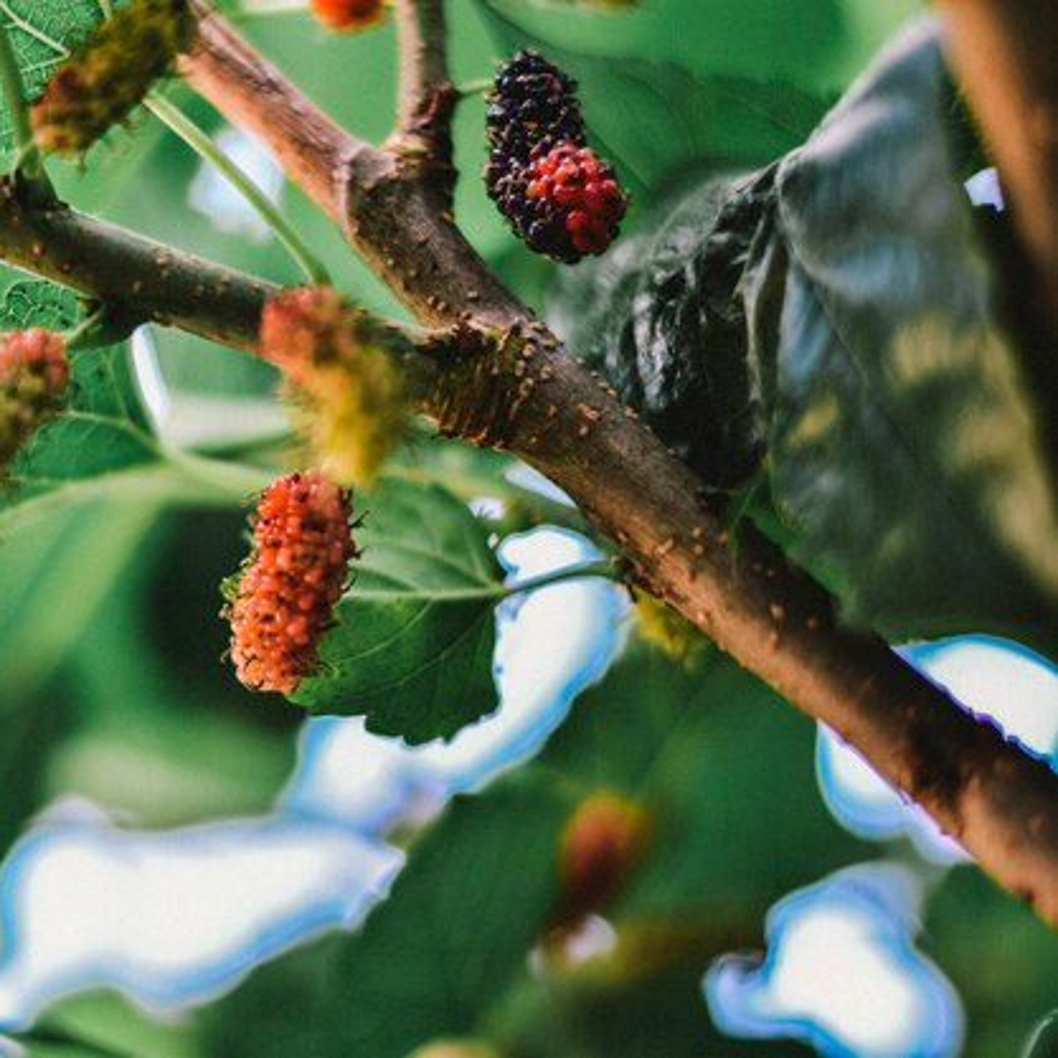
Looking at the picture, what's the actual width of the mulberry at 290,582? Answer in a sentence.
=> The true width of the mulberry at 290,582 is 0.011 m.
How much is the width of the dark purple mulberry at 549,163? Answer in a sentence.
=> Width-wise, the dark purple mulberry at 549,163 comes in at 0.012 m.
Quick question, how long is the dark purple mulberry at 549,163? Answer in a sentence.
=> The longest visible dimension of the dark purple mulberry at 549,163 is 0.023 m.
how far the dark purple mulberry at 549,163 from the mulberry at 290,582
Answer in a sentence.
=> From the dark purple mulberry at 549,163 to the mulberry at 290,582 it is 0.055 m.
